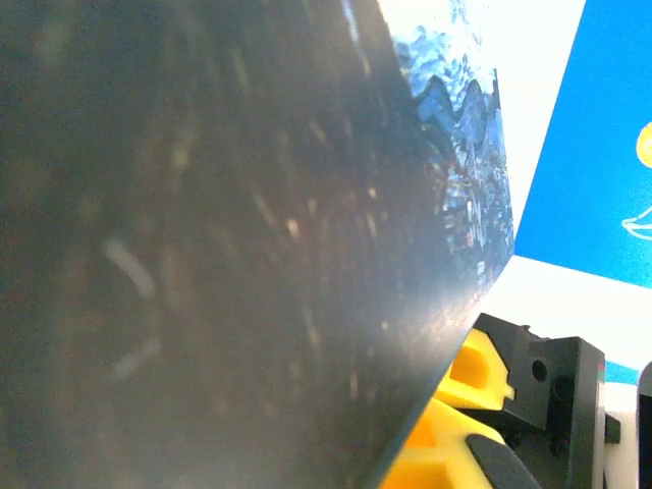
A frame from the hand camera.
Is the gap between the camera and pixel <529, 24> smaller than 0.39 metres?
no
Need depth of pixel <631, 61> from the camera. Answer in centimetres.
I'd say 48.1 centimetres.
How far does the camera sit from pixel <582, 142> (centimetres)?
Roughly 52.8 centimetres from the viewpoint.
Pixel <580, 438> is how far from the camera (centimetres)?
11.2 centimetres.
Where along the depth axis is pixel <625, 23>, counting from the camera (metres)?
Maybe 0.474 metres.
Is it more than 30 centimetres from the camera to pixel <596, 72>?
yes
